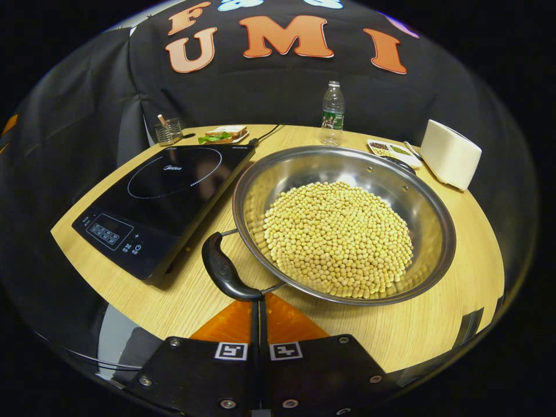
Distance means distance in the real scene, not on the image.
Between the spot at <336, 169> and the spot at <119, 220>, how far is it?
I'd say 356 millimetres.
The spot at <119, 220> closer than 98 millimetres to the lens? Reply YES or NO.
NO
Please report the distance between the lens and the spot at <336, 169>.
296 millimetres or so.
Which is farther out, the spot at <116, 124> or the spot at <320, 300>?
The spot at <116, 124> is further.
